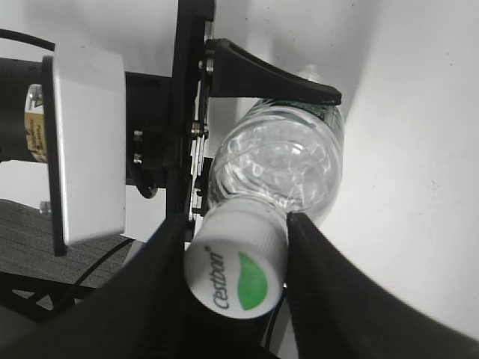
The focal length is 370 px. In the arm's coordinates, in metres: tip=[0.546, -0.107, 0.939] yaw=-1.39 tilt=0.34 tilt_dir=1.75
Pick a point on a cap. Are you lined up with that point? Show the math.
Cap: at (236, 273)
Where the gripper would land: (237, 242)
Gap right in the image: about 0.004 m
Gap up in the image: about -0.001 m
Image right, in the arm's axes = (cos(yaw), sin(yaw)) = (cos(-1.39), sin(-1.39)) = (0.180, -0.984)
Image up, in the arm's axes = (-sin(yaw), cos(yaw)) = (0.984, 0.180)
Move = gap right * image right + gap up * image up = 0.004 * (0.180, -0.984) + (-0.001) * (0.984, 0.180) = (0.000, -0.004) m
New position = tip + move = (0.546, -0.107) + (0.000, -0.004) = (0.546, -0.111) m
Length of the move = sqrt(0.000^2 + (-0.004)^2) = 0.004 m
Lined up (within 0.02 m)? 0.004 < 0.02, so yes
